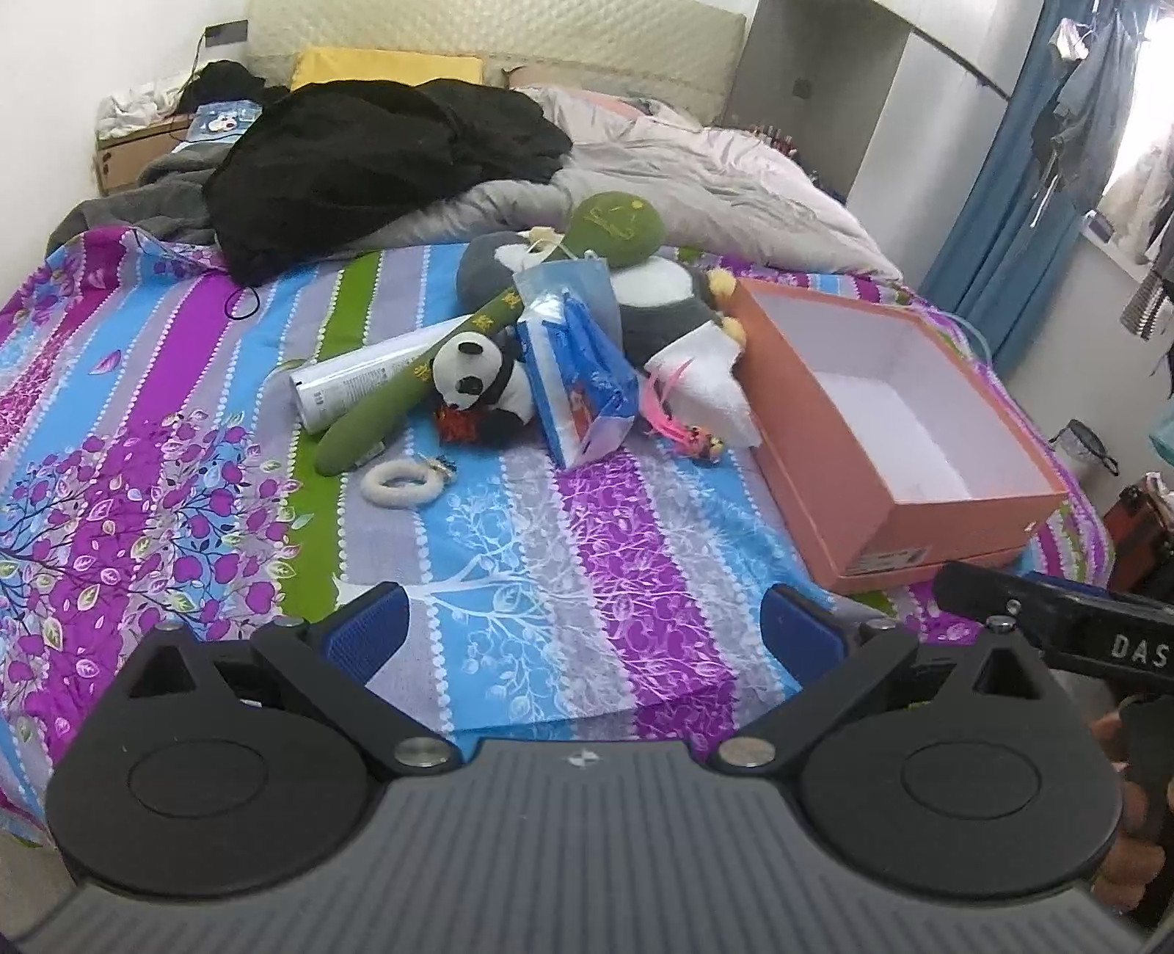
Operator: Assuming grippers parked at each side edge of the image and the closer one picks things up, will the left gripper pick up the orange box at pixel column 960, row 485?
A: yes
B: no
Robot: B
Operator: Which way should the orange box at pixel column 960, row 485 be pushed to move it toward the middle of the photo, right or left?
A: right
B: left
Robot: B
